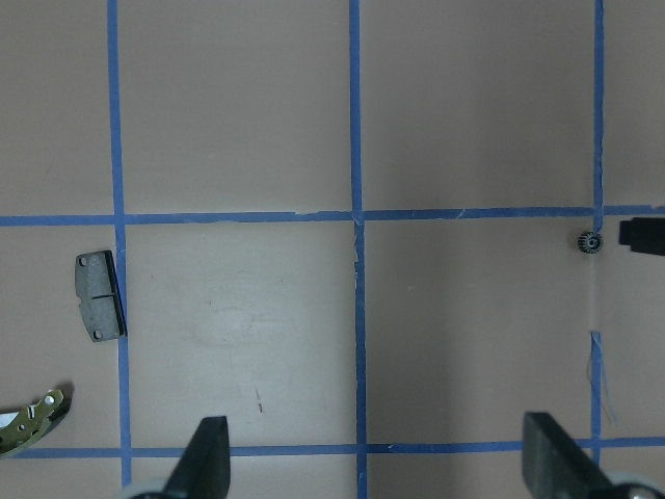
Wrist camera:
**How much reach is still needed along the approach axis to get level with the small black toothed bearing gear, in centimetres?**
32.6 cm

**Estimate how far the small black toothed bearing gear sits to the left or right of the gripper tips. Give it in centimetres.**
23.8 cm to the right

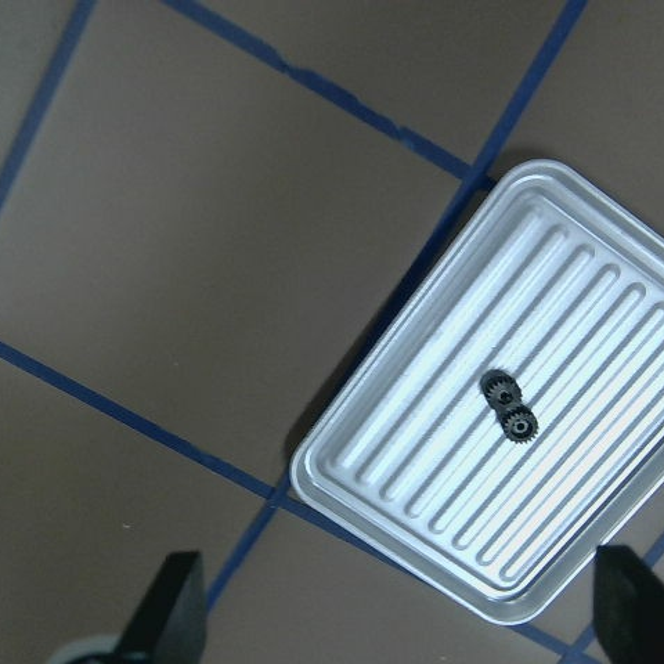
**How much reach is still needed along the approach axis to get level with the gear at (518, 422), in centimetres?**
23.4 cm

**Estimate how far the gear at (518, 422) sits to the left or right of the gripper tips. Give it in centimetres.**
9.2 cm to the right

